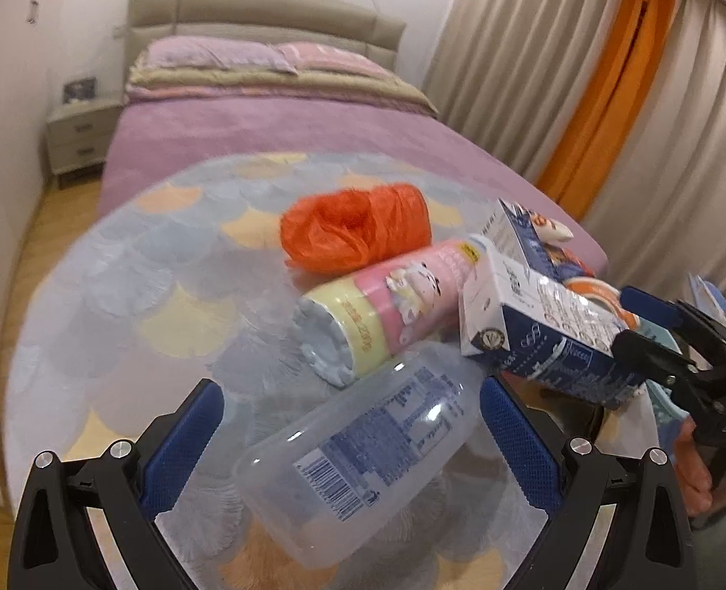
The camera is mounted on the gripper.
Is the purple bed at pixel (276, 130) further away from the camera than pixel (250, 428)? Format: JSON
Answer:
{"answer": true}
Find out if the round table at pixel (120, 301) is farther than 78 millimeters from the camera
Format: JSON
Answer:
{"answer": true}
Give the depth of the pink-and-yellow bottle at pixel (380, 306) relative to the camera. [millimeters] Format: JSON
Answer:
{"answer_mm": 155}
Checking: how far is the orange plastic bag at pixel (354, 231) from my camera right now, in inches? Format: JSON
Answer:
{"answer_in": 8}
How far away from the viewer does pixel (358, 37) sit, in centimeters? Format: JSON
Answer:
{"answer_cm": 173}
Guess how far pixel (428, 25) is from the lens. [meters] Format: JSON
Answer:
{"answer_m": 1.97}
